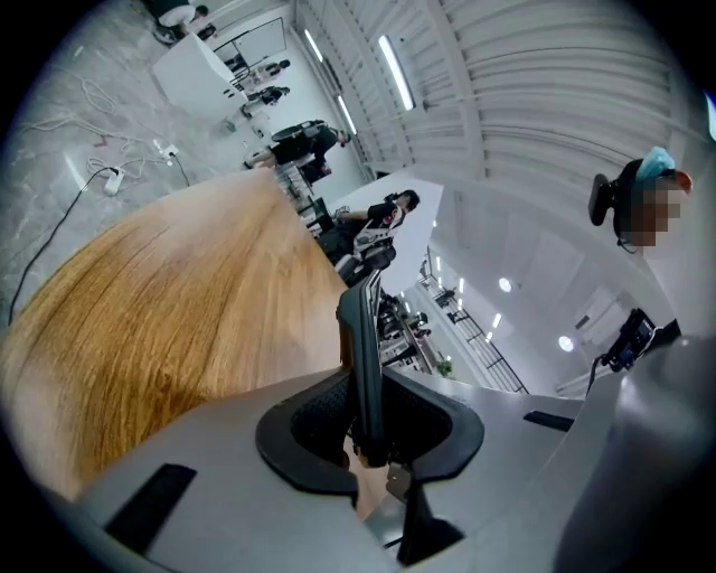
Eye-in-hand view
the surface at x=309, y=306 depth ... 0.42 meters
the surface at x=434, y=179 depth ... 2.47 meters
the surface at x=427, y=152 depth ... 2.53 meters
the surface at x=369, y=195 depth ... 2.86 meters
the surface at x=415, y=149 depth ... 2.78 meters
